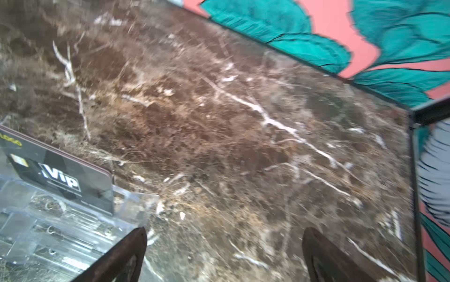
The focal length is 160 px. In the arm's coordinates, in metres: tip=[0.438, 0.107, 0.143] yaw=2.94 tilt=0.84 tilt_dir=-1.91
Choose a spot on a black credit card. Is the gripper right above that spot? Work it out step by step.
Black credit card: at (46, 166)
Where the gripper would land: (209, 220)
Offset right in the picture: about -0.140 m
Offset up in the picture: about 0.043 m
Picture right, in the arm's axes = (cos(yaw), sin(yaw)) = (cos(2.94), sin(2.94)) = (-0.980, 0.200)
Picture up, in the arm's axes = (-sin(yaw), cos(yaw)) = (-0.200, -0.980)
Move = offset right * picture right + offset up * picture up = -0.140 * (-0.980, 0.200) + 0.043 * (-0.200, -0.980) = (0.129, -0.070) m
Goal = tip + move = (0.438, 0.107) + (0.129, -0.070) = (0.567, 0.037) m
Length of the move = sqrt(0.129^2 + (-0.070)^2) = 0.147 m
Lined up (within 0.02 m)? 0.147 >= 0.02, so no
